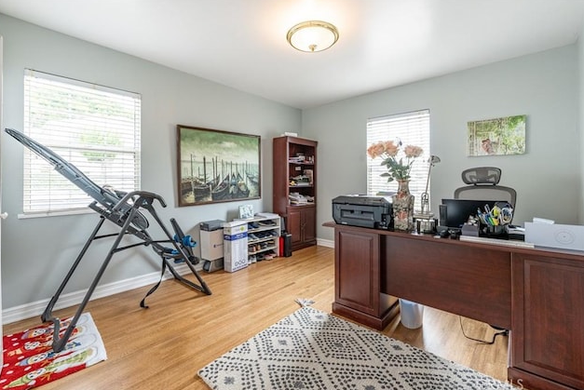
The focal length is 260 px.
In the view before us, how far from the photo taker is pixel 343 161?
15.8ft

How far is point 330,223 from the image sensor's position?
8.10ft

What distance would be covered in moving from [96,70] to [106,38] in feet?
1.16

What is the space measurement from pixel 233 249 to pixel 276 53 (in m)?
2.58

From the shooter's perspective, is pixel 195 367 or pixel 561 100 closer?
pixel 195 367

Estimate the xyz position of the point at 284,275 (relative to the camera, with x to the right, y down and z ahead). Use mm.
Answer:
(-99, 1094, 3508)

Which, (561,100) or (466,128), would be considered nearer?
(561,100)

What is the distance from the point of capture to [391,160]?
2071 millimetres

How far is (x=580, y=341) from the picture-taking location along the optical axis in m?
1.43

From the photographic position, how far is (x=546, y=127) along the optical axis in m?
3.00

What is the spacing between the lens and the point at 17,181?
93.5 inches

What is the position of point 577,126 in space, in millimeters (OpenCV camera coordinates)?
(3098, -749, 2822)

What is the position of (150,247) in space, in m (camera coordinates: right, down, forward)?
(-1.78, 0.66, 3.27)

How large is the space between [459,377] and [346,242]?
46.6 inches

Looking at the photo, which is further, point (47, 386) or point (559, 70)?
point (559, 70)

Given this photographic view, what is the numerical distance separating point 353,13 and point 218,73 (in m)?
2.04

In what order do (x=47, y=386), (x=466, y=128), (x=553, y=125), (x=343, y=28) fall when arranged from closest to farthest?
(x=47, y=386), (x=343, y=28), (x=553, y=125), (x=466, y=128)

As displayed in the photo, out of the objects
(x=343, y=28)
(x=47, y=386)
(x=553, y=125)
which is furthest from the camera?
(x=553, y=125)

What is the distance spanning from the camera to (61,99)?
2587 millimetres

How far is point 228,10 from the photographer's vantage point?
224 centimetres

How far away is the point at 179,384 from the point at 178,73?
346 cm

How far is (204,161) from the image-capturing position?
373cm

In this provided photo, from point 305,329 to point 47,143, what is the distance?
9.84 ft
